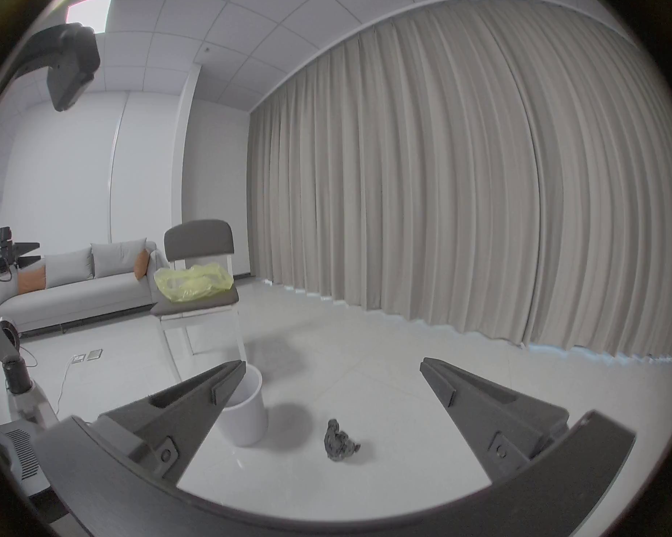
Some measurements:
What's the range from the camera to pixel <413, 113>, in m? ~1.116 m.
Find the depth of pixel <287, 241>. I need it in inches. ~90.0 in.
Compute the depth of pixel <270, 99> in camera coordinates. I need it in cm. ~222.8 cm.
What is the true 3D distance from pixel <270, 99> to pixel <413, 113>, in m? ~2.451 m.
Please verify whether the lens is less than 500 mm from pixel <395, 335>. No.
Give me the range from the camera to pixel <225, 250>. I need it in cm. ~96.8 cm.
